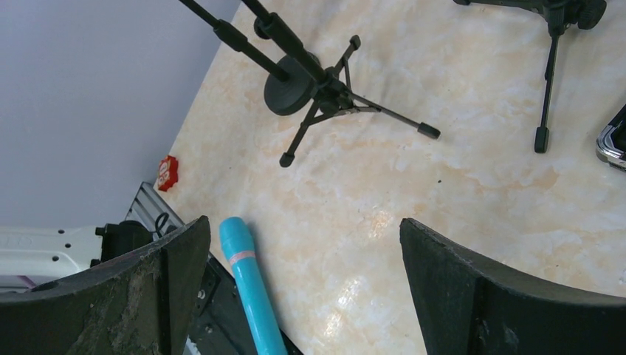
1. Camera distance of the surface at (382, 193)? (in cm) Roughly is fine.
36 cm
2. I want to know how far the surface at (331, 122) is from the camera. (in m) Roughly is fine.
0.44 m
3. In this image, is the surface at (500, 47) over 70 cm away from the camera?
no
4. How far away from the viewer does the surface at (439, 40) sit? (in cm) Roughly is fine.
37 cm
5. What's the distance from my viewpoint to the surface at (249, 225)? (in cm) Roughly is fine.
49 cm
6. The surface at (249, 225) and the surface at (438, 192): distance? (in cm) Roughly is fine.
28 cm
